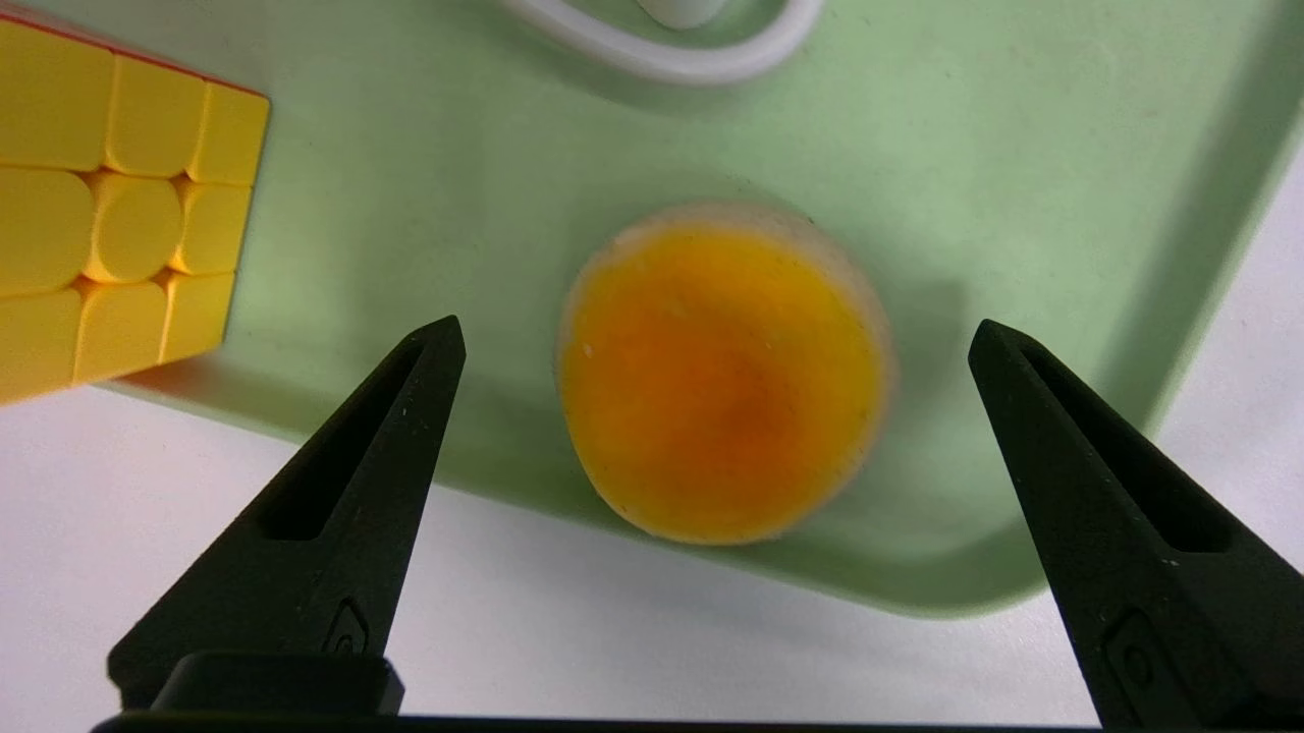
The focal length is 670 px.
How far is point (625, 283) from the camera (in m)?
0.109
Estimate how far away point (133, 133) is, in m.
0.103
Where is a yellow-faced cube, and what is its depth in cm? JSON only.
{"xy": [122, 205], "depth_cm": 10.6}
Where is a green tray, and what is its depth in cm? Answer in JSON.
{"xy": [1019, 132], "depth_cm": 12.9}
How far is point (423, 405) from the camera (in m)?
0.108
